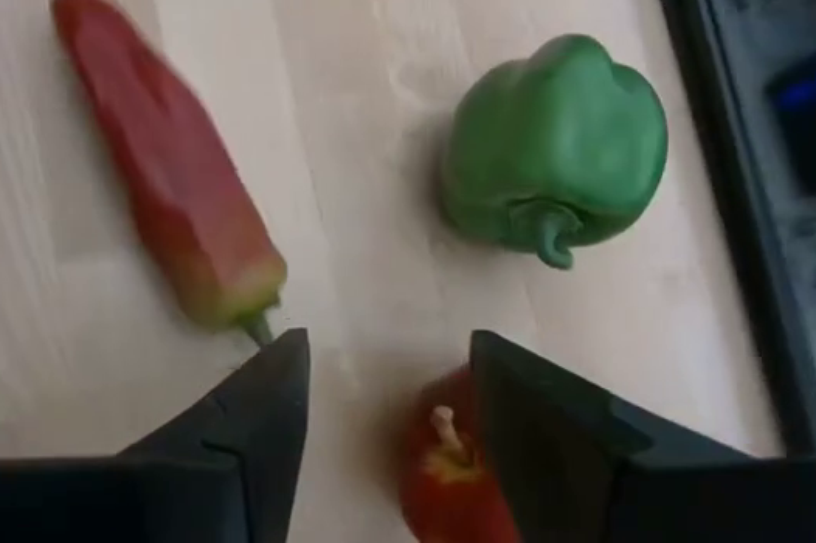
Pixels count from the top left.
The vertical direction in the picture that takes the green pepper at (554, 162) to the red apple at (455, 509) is down.
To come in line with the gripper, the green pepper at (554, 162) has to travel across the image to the left.
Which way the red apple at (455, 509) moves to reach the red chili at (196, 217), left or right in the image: left.
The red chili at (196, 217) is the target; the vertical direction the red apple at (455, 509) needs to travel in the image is up.
